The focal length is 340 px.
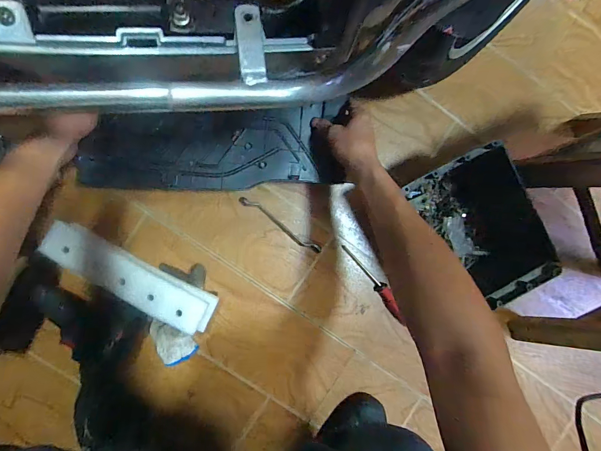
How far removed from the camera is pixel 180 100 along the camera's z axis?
0.852 feet

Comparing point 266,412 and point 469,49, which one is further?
point 266,412

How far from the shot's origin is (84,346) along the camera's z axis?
533 millimetres

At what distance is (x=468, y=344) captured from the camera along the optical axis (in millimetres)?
329

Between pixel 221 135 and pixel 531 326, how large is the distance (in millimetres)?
658

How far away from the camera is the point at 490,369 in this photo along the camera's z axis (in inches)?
12.58

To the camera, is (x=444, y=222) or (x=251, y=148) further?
(x=444, y=222)

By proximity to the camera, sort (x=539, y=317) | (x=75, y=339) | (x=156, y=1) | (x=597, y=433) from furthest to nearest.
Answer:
(x=597, y=433) → (x=539, y=317) → (x=75, y=339) → (x=156, y=1)

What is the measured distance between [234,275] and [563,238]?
0.611m

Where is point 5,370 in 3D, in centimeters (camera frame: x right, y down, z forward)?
(-48.9, 24.0, 53.9)

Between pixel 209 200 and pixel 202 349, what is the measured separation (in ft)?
0.847

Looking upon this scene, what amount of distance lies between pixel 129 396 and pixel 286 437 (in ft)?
0.919

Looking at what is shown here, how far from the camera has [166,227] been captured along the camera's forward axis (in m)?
0.577

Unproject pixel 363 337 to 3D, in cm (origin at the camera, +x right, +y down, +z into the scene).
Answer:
(11.3, 20.4, 63.1)

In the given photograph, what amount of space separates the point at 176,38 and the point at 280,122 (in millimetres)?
287

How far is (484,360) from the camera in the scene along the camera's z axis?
0.322 meters

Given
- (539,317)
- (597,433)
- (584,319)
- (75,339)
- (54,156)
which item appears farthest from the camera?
(597,433)

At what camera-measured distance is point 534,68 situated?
0.676 meters

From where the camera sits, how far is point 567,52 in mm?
704

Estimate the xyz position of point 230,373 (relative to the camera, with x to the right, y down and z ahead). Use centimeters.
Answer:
(-12.7, 26.5, 60.7)

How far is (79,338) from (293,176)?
0.431 meters

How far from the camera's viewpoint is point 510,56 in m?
0.644

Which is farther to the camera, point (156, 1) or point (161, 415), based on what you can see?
point (161, 415)
